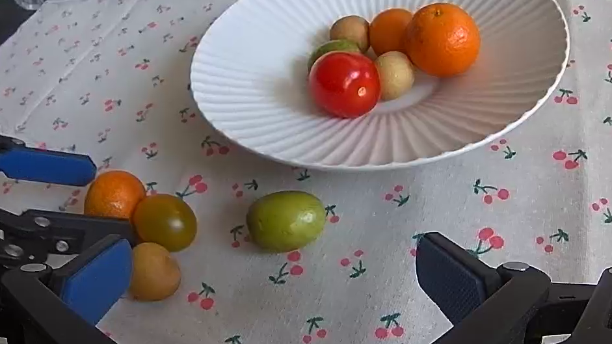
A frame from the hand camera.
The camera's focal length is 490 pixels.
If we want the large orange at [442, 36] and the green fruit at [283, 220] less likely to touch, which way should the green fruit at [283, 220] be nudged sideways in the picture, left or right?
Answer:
left
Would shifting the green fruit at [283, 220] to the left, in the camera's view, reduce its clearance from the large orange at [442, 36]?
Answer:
no
